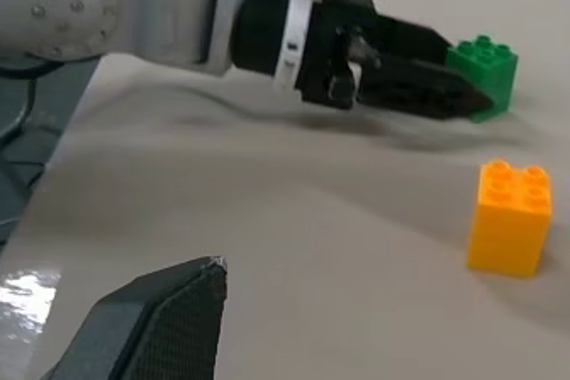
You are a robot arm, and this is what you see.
Along its longest axis, how long is the yellow-orange cube at (513, 214)?
0.046 m
What's the camera depth reading for the yellow-orange cube at (513, 214)?
0.276 m
I'd like to know the width of the yellow-orange cube at (513, 214).
0.031 m
Calculate the distance from the yellow-orange cube at (513, 214) to the green cube at (486, 61).
0.146 m
What's the depth to the green cube at (486, 61)?
0.393 m
